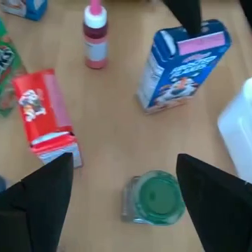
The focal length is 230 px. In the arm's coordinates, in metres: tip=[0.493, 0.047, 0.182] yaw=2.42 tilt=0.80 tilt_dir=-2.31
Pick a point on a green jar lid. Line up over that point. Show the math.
Green jar lid: pixel (157, 198)
Going straight down, the gripper lands at: (111, 204)
Gap right in the image ≈ 0.034 m
Gap up in the image ≈ -0.005 m (as if seen from straight overhead; perspective puts the point's pixel above the landing spot)
Image right, in the arm's axes = (cos(yaw), sin(yaw)) = (cos(2.42), sin(2.42)) = (-0.751, 0.661)
Image up, in the arm's axes = (-sin(yaw), cos(yaw)) = (-0.661, -0.751)
Move = gap right * image right + gap up * image up = 0.034 * (-0.751, 0.661) + (-0.005) * (-0.661, -0.751) = (-0.022, 0.026) m
New position = tip + move = (0.493, 0.047) + (-0.022, 0.026) = (0.471, 0.073) m
Length of the move = sqrt((-0.022)^2 + 0.026^2) = 0.034 m
Lined up before moving (within 0.02 m)? 0.034 >= 0.02, so no
